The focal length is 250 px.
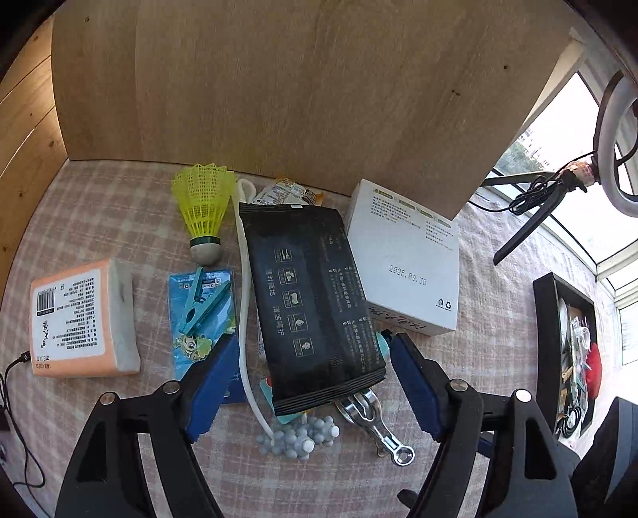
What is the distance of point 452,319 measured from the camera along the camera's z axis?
0.190 meters

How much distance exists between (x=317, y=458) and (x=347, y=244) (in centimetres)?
17.7

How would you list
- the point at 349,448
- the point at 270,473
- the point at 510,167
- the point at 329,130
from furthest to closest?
the point at 510,167 > the point at 329,130 > the point at 349,448 > the point at 270,473

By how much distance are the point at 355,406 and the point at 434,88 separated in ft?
0.855

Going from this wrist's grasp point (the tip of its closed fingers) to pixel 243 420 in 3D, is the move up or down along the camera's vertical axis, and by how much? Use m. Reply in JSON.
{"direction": "down", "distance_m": 0.083}

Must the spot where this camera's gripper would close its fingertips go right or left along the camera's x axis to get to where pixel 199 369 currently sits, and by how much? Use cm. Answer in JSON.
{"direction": "left", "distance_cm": 4.4}

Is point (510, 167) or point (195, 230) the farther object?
point (510, 167)

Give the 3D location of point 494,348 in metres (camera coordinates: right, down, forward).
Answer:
(0.220, 0.097, 0.233)

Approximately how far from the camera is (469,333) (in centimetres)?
23.2

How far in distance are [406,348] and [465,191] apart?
0.220m

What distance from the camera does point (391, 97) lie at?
16.0 centimetres

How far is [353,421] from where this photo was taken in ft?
0.549

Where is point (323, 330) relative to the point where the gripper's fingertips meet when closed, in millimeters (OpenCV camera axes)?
(5, 2, 15)

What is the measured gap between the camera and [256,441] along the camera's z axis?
15.3 centimetres

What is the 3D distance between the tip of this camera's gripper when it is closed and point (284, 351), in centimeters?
2.2

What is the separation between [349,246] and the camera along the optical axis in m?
0.180

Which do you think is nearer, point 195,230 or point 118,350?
point 118,350

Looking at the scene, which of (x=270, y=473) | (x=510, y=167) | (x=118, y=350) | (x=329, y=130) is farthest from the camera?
(x=510, y=167)

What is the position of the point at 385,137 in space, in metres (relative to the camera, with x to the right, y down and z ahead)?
(0.063, -0.120, 0.193)

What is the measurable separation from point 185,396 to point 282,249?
11.2cm

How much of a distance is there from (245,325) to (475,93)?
27.1 cm

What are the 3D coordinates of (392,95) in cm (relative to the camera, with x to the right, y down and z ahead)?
(6.4, -14.4, 15.8)

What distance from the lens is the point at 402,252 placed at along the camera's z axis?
20.2cm

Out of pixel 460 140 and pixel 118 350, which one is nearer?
pixel 118 350

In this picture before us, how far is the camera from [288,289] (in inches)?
5.89

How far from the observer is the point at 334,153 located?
0.700 feet

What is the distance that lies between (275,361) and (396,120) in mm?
210
